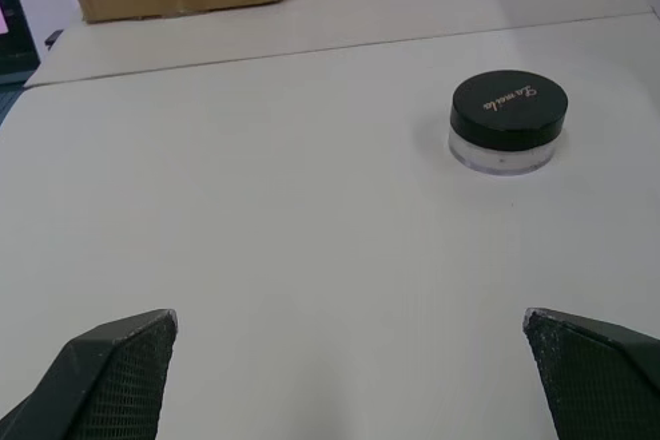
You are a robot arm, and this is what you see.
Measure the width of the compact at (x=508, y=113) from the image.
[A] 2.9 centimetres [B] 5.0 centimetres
[B] 5.0 centimetres
